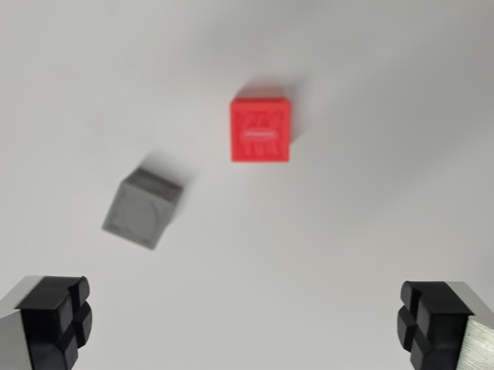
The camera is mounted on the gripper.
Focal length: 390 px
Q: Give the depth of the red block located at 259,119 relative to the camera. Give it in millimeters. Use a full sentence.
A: From the lens, the red block located at 259,119 is about 348 millimeters away.
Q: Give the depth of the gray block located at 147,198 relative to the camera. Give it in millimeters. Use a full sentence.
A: From the lens, the gray block located at 147,198 is about 371 millimeters away.
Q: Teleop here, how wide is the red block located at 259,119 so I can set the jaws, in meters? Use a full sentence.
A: The estimated width of the red block located at 259,119 is 0.053 meters.
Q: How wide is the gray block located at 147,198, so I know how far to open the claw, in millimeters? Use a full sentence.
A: The gray block located at 147,198 is roughly 55 millimeters across.
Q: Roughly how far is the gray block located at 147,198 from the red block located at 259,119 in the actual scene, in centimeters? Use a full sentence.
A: Between the gray block located at 147,198 and the red block located at 259,119, the distance is 13.0 centimeters.
